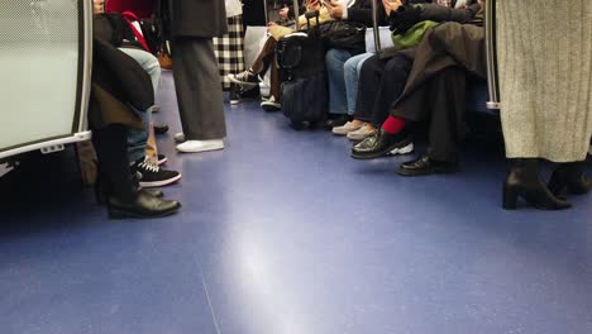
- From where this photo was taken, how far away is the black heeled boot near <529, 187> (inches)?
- 100.3 in
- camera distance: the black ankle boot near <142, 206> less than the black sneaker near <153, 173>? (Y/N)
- Y
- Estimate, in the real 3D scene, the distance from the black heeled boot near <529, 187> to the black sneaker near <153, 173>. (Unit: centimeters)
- 153.9 cm
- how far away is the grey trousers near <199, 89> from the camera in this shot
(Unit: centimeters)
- 314.4 cm
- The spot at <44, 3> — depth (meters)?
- 2.253 m
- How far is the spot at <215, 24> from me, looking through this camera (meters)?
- 2.977 m
